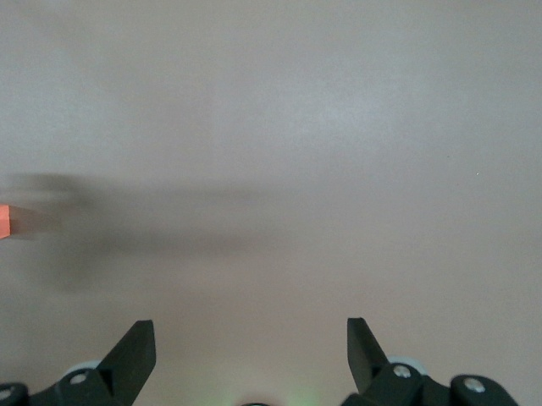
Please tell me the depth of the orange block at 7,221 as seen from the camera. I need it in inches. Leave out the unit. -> 25.7
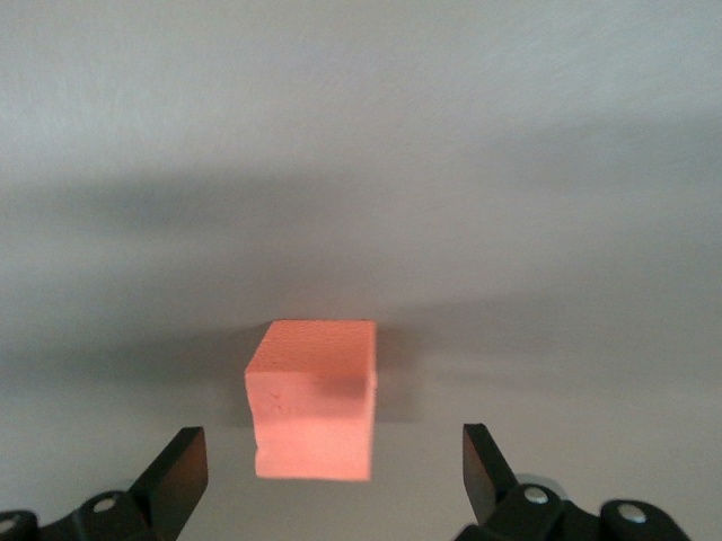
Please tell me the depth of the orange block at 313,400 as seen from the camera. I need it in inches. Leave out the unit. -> 7.9
